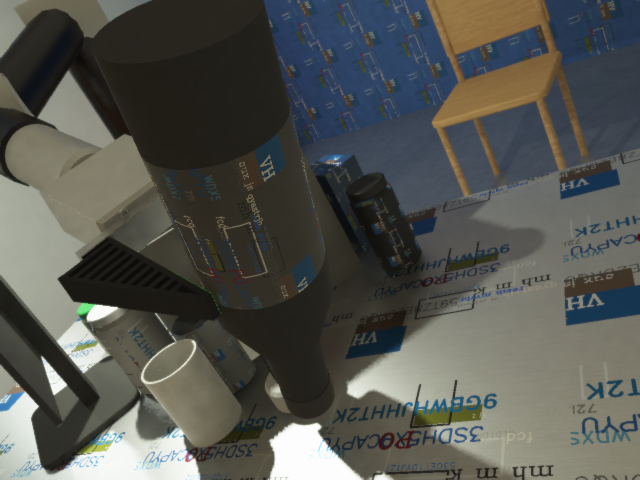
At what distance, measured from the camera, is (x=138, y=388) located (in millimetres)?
913

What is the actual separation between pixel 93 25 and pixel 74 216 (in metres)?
0.298

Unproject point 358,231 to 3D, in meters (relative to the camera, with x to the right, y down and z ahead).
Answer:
(0.064, -0.014, 0.970)

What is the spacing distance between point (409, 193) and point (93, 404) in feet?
7.296

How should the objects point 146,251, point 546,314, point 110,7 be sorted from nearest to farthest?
point 546,314 < point 146,251 < point 110,7

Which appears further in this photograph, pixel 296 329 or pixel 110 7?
pixel 110 7

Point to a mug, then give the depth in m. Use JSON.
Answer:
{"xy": [192, 393], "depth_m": 0.707}

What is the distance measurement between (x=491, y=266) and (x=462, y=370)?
0.189m

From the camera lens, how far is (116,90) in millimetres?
192

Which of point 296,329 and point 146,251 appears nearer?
point 296,329

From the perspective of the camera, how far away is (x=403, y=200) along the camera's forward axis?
2921mm

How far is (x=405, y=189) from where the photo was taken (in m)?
3.023

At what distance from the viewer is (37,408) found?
1037 millimetres

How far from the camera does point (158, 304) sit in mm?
267

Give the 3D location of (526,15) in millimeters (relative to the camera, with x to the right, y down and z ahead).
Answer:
(792, -861, 2251)

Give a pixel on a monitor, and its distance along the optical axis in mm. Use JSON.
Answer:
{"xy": [31, 375], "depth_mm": 725}

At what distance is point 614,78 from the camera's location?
297.8 cm

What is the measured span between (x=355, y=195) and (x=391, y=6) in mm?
3242

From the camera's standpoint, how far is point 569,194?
0.839 m
